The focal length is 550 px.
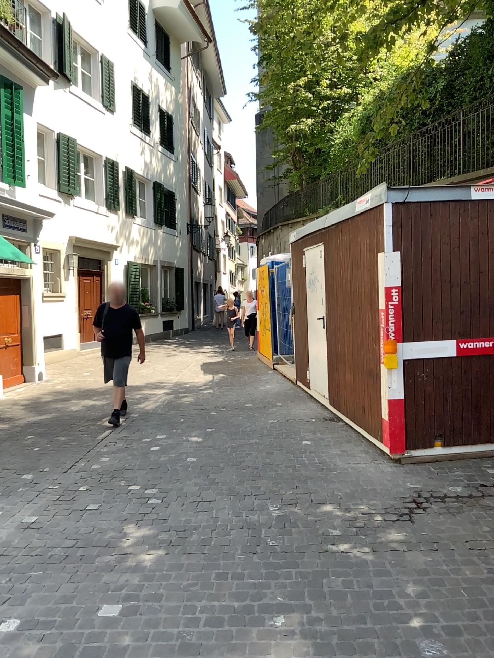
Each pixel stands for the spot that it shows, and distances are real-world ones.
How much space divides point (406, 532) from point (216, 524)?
126 cm

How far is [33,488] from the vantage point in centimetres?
457

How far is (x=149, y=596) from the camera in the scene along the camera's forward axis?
290cm

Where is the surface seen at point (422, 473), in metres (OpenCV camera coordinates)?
(1.46, 1.22, 4.60)

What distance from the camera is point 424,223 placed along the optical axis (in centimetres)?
486

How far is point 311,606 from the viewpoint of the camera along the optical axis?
2754mm

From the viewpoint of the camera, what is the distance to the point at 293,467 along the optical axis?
487 cm

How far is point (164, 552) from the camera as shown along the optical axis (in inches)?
133

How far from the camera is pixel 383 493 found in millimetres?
4191

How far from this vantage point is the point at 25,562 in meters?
3.34

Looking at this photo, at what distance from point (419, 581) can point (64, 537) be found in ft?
7.41

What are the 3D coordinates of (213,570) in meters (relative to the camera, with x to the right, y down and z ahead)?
(-0.20, 1.40, 3.14)

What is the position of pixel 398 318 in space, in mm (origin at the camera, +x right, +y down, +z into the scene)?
(1333, -74, 4852)

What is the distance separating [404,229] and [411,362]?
119 centimetres

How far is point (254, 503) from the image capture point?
4105mm
